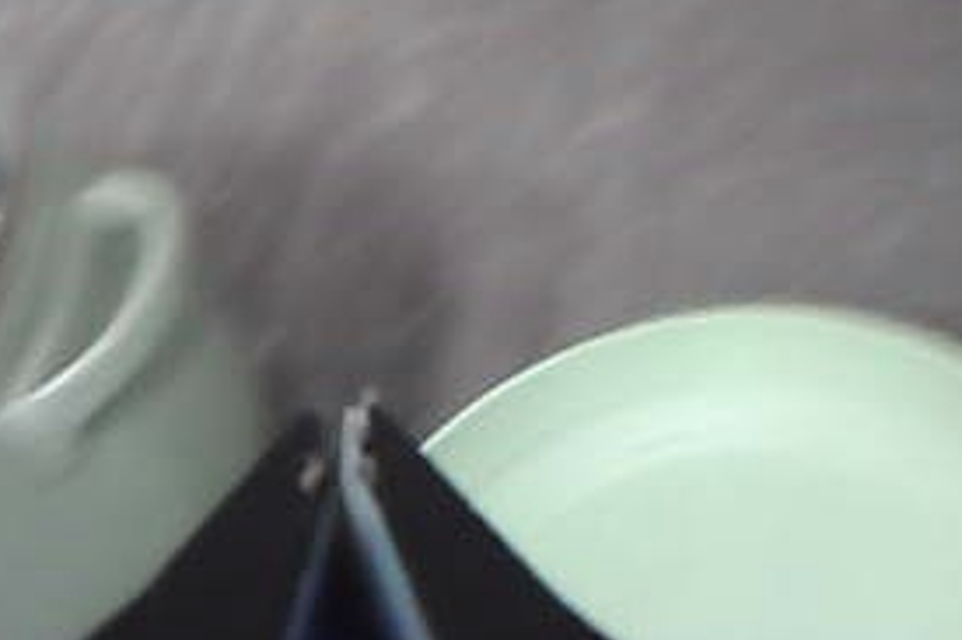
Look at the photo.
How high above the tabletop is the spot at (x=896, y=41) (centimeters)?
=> Its height is 0.0 cm.
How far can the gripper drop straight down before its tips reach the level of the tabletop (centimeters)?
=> The tips are 23.2 cm up.
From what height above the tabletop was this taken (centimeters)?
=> It's 32.6 cm up.
